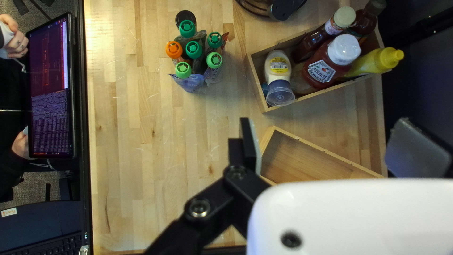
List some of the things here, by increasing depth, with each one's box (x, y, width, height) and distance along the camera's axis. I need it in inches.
red ketchup bottle: [301, 34, 60, 56]; 18.4 in
yellow mustard bottle: [341, 47, 63, 31]; 18.6 in
orange capped bottle: [165, 41, 26, 25]; 18.9 in
green capped bottle: [186, 41, 20, 33]; 18.9 in
green capped bottle: [179, 20, 17, 18]; 18.9 in
green capped bottle: [175, 62, 17, 17]; 19.2 in
green capped bottle: [206, 52, 16, 17]; 19.4 in
green capped bottle: [206, 32, 17, 24]; 19.4 in
black round object: [175, 10, 21, 19]; 21.0 in
mayonnaise bottle: [264, 50, 31, 56]; 22.4 in
wooden box: [244, 25, 140, 88]; 24.7 in
wooden box: [260, 126, 124, 58]; 24.9 in
tablet computer: [26, 13, 50, 145]; 25.5 in

